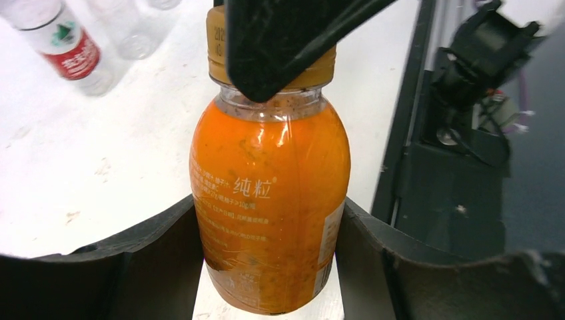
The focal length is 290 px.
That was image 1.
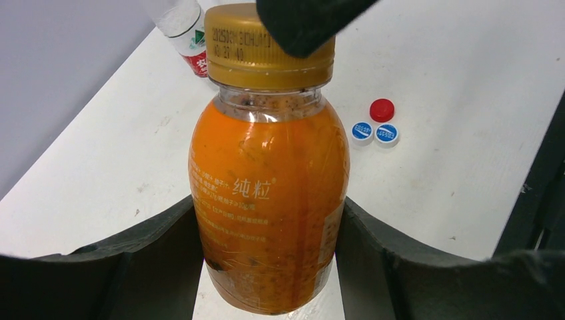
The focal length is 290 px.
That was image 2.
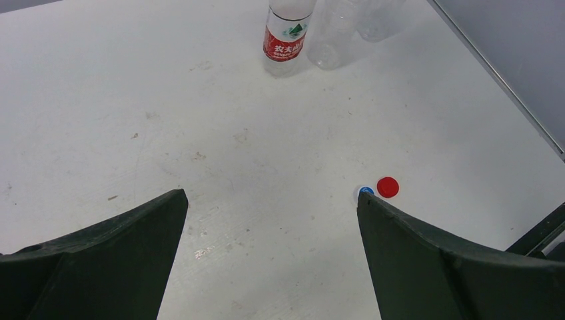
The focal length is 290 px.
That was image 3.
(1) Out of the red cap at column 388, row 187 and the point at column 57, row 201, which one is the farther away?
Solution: the red cap at column 388, row 187
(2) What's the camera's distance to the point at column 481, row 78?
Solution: ~570 millimeters
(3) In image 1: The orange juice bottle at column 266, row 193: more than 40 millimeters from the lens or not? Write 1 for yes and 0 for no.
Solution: 1
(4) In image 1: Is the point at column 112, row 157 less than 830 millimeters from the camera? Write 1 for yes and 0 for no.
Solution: 1
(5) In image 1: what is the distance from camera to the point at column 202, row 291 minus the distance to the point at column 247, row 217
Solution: ~234 millimeters
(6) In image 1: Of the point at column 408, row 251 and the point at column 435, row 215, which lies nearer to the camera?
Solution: the point at column 408, row 251
